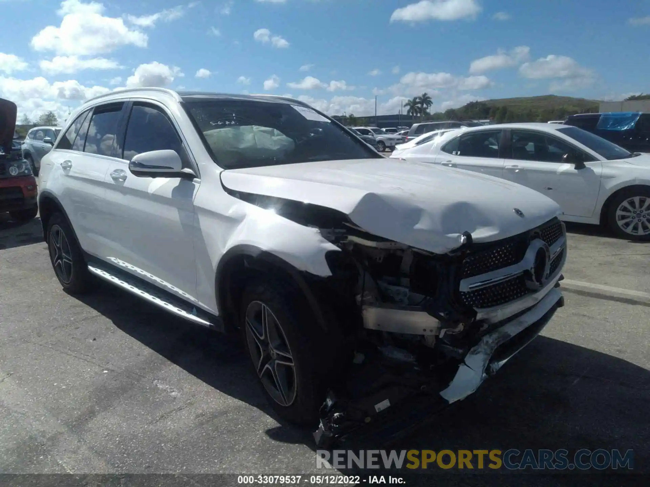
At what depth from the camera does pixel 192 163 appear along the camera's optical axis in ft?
11.4

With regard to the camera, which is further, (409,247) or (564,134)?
(564,134)

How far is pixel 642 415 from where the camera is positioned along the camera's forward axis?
3.06m

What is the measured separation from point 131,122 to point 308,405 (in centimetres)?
276

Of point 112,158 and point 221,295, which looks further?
point 112,158

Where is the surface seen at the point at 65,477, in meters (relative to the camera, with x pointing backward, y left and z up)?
(-2.69, 1.29, -1.17)

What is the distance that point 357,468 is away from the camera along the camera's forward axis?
2.72 m

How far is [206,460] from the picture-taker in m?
2.78

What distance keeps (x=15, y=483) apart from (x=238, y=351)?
1.71 meters

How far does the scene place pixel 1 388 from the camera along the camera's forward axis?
12.0 feet

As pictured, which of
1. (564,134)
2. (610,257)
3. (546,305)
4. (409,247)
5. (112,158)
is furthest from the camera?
(564,134)

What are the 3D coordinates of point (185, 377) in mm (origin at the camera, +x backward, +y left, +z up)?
(-3686, 953, -913)

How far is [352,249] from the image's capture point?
8.50ft

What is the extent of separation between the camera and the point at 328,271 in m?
2.52

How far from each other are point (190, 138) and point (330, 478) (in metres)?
2.25

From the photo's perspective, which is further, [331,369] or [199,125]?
[199,125]

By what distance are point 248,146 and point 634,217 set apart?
18.8 ft

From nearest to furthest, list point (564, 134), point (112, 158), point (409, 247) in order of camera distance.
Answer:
point (409, 247) → point (112, 158) → point (564, 134)

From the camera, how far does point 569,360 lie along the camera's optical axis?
3.74 m

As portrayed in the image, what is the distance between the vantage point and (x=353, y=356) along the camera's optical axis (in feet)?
8.73

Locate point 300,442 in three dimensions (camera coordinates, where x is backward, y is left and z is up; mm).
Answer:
(-2898, 134, -1067)

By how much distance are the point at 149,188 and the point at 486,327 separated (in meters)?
2.43

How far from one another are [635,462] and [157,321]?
3661mm
